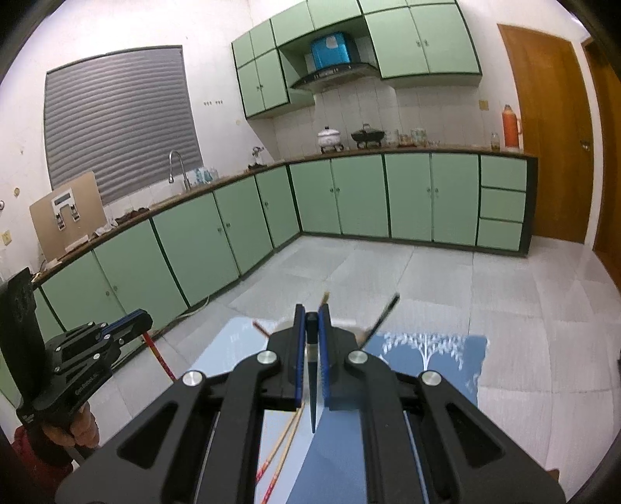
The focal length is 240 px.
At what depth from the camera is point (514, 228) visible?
1.255 metres

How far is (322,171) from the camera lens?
1990 millimetres

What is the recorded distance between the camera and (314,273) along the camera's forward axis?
1.761 metres

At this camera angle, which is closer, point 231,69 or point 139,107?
point 139,107

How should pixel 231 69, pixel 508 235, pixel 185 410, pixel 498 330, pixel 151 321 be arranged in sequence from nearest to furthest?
1. pixel 185 410
2. pixel 151 321
3. pixel 498 330
4. pixel 508 235
5. pixel 231 69

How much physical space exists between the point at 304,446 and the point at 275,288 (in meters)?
1.416

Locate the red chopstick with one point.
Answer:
[157,354]

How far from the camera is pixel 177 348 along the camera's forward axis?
1217 millimetres

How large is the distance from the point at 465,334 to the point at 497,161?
1.142 m

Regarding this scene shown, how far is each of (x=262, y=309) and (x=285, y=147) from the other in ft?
6.719

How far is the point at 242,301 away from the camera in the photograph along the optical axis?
5.244 feet

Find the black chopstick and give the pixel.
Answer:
[311,387]

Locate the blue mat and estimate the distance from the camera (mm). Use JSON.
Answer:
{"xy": [427, 349], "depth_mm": 407}

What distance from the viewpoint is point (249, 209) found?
1.846 meters

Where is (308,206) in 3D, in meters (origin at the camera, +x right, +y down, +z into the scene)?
(-0.033, -0.453, 2.258)

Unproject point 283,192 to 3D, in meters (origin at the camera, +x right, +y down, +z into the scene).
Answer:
(-0.265, -0.574, 2.176)

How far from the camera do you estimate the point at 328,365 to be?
0.080 metres

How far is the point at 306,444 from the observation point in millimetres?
286

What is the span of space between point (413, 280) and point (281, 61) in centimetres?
224.0

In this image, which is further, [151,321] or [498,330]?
[498,330]
